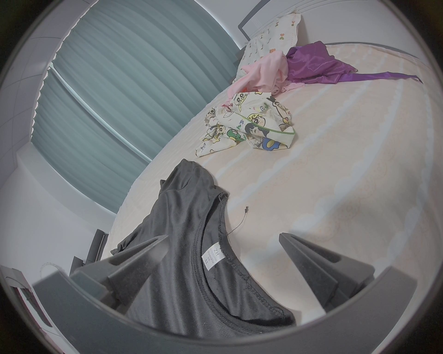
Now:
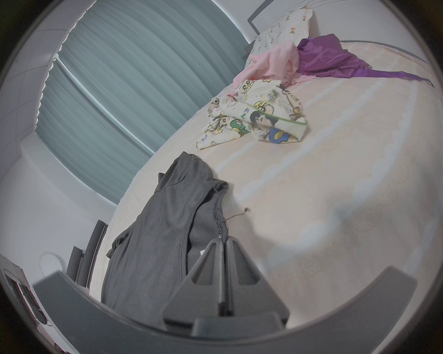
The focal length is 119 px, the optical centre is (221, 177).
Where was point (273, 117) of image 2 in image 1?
[265, 129]
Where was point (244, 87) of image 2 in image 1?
[238, 99]
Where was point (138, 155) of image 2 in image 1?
[135, 163]
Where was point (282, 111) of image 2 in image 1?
[273, 122]
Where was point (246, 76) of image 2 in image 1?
[239, 87]
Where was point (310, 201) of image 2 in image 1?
[299, 198]
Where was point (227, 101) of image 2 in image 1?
[223, 111]
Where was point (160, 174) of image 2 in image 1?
[161, 181]
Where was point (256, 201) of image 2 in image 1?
[254, 201]
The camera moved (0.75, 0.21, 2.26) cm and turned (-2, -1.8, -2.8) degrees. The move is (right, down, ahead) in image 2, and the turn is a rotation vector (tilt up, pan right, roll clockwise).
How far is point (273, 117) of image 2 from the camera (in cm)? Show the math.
In image 1: (265, 129)
Lens distortion: too large to triangulate
Estimated depth ≈ 12.8 cm
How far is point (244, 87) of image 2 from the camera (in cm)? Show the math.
In image 1: (238, 99)
Lens distortion: too large to triangulate
Estimated depth ≈ 18.4 cm
